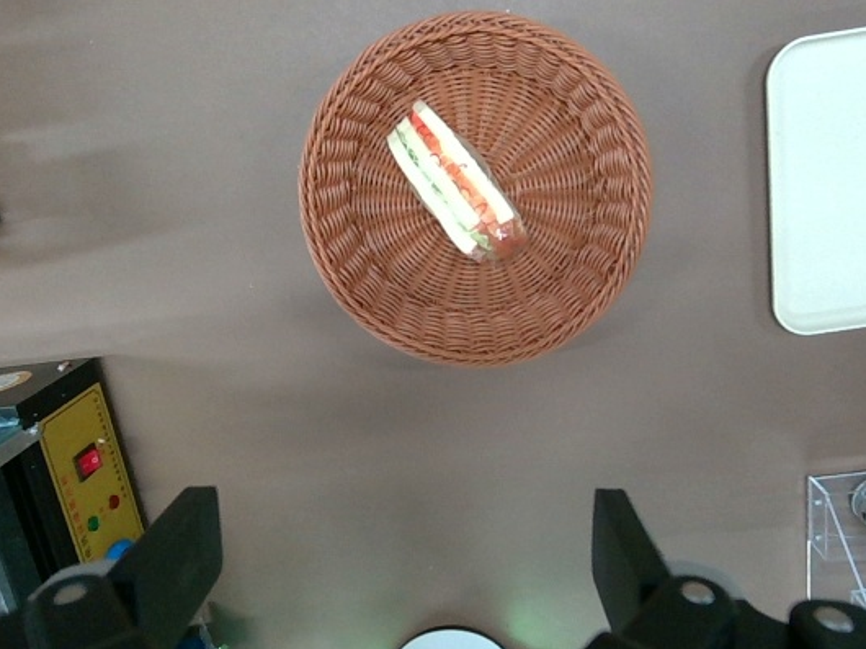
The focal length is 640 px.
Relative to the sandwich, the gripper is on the left.
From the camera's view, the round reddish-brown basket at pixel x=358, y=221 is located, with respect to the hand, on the left.
